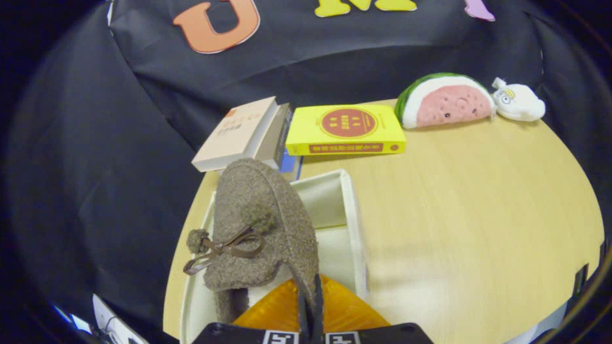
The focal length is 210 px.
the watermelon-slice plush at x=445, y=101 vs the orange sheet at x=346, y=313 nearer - the orange sheet
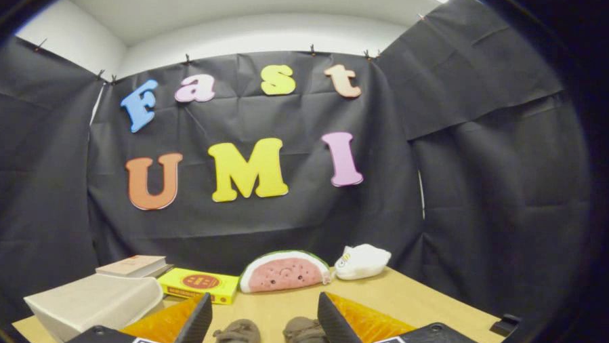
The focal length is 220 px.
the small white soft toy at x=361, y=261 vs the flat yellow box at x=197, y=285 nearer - the flat yellow box
